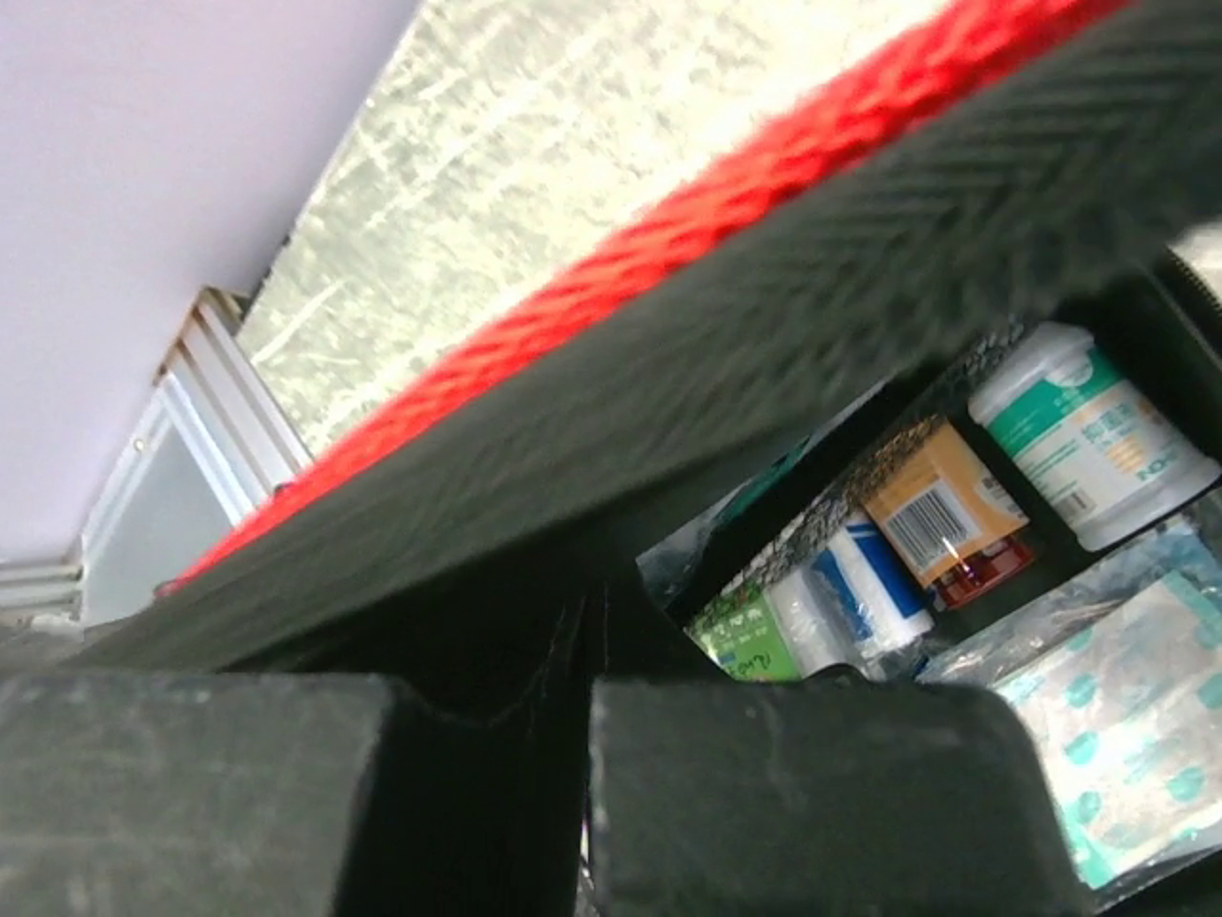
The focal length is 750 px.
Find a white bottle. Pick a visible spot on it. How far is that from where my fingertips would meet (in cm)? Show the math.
Where the fingertips would meet: pixel (598, 548), depth ≈ 14.9 cm
White bottle: pixel (1075, 425), depth ≈ 23.8 cm
Forward = object depth − fingertip depth = 23.8 − 14.9 = 8.9 cm
Right of the fingertips ≈ 15.0 cm
Down from the fingertips ≈ -2.8 cm
Total distance = √(forward² + right² + down²) = √(8.9² + 15.0² + (-2.8)²) = 17.7 cm
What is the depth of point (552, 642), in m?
0.09
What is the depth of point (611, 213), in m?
0.39
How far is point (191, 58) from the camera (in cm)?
44.2
